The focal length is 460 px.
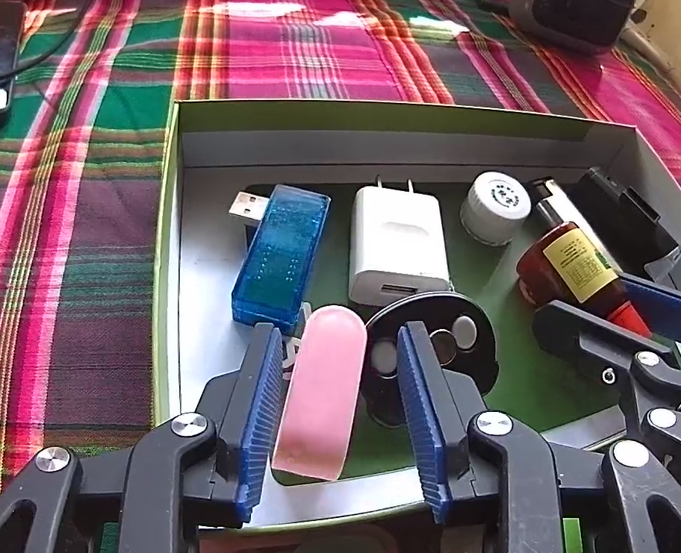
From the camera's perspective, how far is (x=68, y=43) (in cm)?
22.6

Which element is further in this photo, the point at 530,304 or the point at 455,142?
the point at 455,142

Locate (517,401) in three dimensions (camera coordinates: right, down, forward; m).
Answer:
(0.063, 0.046, 0.152)

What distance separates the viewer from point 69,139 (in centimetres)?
18.0

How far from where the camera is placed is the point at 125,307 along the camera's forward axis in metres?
0.15

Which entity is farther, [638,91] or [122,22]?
[638,91]

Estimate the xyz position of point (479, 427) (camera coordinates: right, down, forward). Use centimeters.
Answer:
(2.6, 2.9, 8.1)

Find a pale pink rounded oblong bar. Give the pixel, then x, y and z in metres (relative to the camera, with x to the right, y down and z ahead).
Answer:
(320, 394), at (-0.005, 0.031, 0.118)

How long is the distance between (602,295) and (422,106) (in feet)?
0.34

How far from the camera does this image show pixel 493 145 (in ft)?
0.66

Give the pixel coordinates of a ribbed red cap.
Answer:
(628, 319)

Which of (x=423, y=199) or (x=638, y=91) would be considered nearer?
(x=423, y=199)

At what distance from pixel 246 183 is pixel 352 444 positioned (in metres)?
0.11

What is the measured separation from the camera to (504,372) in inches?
6.19

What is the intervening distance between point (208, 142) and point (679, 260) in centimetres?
23.7

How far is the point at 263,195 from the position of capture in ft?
0.60

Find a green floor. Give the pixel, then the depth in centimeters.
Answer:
(514, 370), 15.8 centimeters

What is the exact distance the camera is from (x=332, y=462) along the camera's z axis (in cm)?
11.1

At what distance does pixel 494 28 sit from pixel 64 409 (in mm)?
397

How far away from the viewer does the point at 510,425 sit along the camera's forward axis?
3.19 inches
